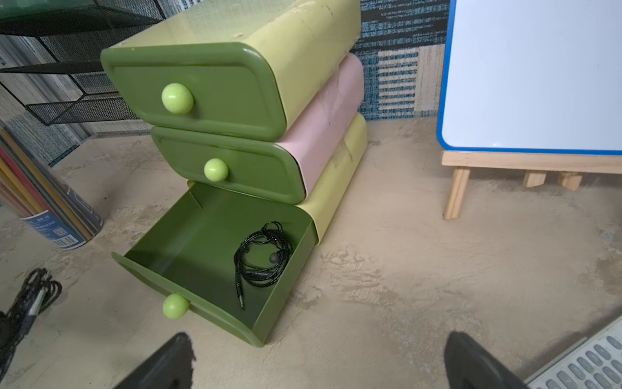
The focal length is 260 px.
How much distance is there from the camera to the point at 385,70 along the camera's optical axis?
49.7cm

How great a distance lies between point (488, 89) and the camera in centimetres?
25.8

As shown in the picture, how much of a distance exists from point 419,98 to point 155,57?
0.45 metres

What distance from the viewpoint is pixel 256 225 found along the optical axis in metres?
0.38

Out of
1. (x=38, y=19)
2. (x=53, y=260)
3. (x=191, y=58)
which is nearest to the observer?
(x=191, y=58)

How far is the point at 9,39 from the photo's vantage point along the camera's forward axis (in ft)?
1.98

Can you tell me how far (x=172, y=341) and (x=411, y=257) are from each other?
272 mm

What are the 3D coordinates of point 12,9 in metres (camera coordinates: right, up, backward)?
(-0.429, 0.247, -0.400)

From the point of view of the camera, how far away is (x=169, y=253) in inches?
14.55

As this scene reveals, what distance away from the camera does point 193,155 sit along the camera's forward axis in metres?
0.31

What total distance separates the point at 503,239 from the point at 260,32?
0.32 metres

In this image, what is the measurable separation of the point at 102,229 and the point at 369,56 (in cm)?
54.1

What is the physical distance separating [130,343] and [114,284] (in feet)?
0.33

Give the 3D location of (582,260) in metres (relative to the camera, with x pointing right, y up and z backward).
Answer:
(0.283, -0.064, -0.263)

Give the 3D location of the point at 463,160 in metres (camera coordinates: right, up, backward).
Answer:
(0.164, 0.034, -0.277)

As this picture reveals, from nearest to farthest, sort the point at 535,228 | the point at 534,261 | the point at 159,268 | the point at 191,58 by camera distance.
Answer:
the point at 191,58, the point at 534,261, the point at 535,228, the point at 159,268

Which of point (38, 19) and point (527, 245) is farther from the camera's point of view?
point (38, 19)

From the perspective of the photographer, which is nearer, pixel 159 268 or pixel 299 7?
pixel 299 7

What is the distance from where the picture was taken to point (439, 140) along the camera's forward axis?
0.29 meters

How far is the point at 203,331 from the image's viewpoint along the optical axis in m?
0.29

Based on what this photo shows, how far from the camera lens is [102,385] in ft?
0.90

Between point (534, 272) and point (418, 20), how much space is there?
15.35 inches

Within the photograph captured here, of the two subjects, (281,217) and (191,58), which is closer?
(191,58)
